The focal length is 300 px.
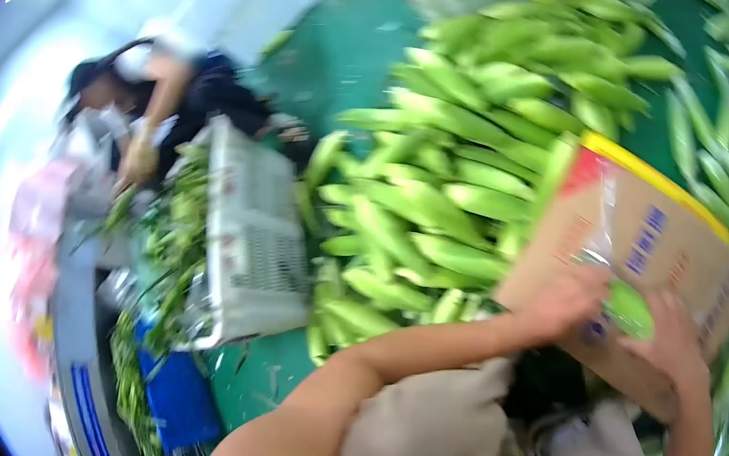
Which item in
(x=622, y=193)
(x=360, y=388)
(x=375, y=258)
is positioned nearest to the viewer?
(x=360, y=388)

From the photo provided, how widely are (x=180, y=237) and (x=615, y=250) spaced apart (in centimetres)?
103.3

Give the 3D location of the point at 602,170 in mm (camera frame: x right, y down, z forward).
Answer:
(371, -88, 347)

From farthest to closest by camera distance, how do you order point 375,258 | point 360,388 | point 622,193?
point 375,258 → point 622,193 → point 360,388

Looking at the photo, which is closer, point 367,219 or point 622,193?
point 622,193

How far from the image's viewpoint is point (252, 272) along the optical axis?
72.4 cm

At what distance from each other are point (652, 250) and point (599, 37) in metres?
0.569

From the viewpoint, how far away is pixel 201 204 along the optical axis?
29.12 inches

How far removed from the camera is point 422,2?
0.625 m

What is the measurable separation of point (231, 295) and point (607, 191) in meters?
0.778

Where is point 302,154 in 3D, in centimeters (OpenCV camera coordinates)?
(-23.5, -26.9, 106.9)

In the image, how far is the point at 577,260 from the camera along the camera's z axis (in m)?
0.341

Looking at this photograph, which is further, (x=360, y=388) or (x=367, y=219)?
(x=367, y=219)

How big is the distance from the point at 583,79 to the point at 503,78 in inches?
7.31

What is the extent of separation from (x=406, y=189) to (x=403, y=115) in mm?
236

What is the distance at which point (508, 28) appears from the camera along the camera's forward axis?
54.1cm

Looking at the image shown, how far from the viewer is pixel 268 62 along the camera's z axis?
150.8 cm

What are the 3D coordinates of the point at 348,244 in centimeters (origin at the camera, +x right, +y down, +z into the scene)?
(-4.3, 4.5, 80.4)

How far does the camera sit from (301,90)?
3.975 ft

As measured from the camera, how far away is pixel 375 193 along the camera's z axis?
2.145 feet

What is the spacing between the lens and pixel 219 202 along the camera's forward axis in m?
0.694

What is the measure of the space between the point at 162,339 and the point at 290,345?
1.435ft
